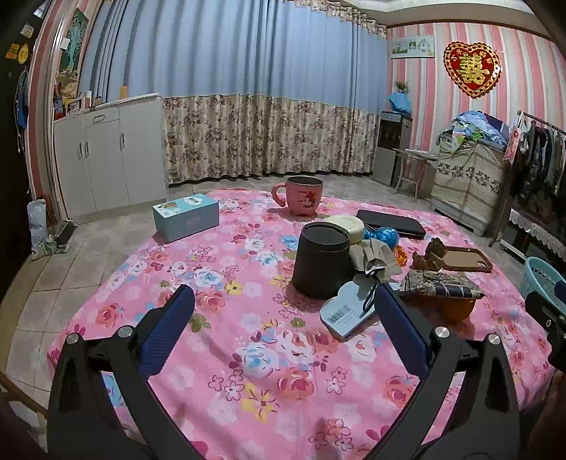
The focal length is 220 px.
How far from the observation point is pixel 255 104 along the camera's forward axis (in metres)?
2.087

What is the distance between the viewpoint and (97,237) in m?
1.127

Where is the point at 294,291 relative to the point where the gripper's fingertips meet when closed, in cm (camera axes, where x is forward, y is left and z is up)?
(12.6, -1.5, -4.5)

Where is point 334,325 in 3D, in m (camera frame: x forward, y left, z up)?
(0.201, -0.053, -0.102)

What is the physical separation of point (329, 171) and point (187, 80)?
7.210ft

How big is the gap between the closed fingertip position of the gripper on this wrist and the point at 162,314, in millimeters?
74

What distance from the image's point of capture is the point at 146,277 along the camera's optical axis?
0.800 feet

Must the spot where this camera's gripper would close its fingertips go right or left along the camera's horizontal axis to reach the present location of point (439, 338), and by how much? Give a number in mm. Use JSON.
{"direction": "right", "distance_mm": 58}

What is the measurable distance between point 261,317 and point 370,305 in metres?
0.115

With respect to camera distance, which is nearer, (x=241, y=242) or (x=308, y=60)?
(x=241, y=242)

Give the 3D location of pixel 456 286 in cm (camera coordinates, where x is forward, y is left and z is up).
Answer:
(17.8, -19.1, -6.7)

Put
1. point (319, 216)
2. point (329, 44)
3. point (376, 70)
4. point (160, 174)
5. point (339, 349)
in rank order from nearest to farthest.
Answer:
point (339, 349) < point (319, 216) < point (160, 174) < point (329, 44) < point (376, 70)

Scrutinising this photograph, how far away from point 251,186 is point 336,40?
2242mm

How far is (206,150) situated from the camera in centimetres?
211.4

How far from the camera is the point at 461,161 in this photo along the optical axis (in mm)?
1544

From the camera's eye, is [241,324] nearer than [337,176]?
Yes

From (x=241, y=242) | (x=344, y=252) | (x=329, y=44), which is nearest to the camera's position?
(x=344, y=252)

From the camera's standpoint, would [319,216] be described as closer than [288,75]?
Yes

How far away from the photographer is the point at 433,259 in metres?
0.282

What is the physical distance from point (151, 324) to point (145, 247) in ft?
0.970

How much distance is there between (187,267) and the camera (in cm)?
27.9

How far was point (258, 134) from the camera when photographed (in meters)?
2.262

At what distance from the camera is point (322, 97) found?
234.6cm

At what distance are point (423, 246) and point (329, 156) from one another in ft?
8.574

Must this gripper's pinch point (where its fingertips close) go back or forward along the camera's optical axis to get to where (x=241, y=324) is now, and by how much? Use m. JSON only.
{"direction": "forward", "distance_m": 0.075}

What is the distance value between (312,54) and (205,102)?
1.406 m

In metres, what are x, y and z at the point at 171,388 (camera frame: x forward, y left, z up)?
(0.126, 0.093, -0.137)
